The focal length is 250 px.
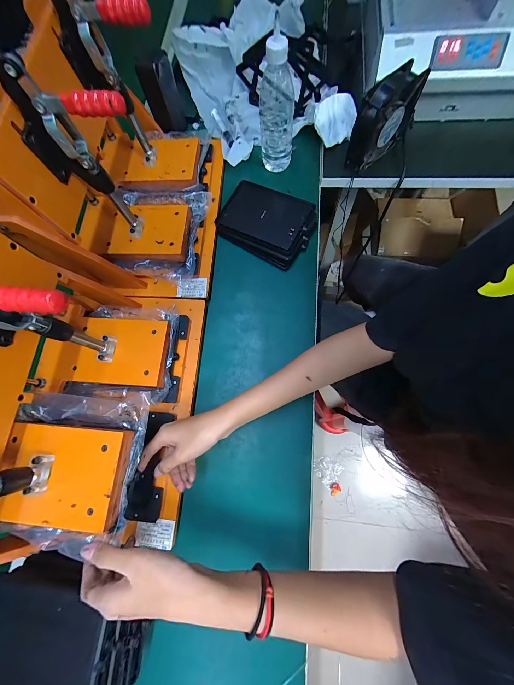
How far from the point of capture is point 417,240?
109.5 centimetres

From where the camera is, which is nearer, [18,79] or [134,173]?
[18,79]

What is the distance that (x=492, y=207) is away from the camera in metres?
0.95

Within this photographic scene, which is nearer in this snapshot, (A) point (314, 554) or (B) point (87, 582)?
(B) point (87, 582)

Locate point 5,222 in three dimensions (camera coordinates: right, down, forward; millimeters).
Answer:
(-310, -148, 303)

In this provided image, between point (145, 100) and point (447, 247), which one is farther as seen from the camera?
point (447, 247)

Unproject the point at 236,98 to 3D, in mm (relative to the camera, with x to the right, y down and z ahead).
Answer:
(-44, -534, 537)

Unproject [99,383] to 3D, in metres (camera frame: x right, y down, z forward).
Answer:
(-0.240, 0.062, 0.373)

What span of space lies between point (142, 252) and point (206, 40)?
50.5cm

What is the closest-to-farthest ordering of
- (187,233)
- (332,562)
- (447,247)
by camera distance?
(187,233) < (332,562) < (447,247)

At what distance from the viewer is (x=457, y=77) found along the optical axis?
42.0cm

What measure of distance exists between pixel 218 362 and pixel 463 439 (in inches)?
12.96

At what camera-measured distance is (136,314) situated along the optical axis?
1.420 feet

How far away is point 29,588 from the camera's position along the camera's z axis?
293 mm

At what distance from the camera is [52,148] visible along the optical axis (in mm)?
292

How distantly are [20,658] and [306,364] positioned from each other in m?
0.47

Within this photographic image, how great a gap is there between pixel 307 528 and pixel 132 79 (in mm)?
834

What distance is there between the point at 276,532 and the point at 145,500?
189mm

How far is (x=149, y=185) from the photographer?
1.542 ft

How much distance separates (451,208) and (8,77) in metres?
1.36

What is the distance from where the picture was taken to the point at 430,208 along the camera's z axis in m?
1.07

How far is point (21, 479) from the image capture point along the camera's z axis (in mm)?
252

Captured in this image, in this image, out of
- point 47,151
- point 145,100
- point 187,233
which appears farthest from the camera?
point 145,100
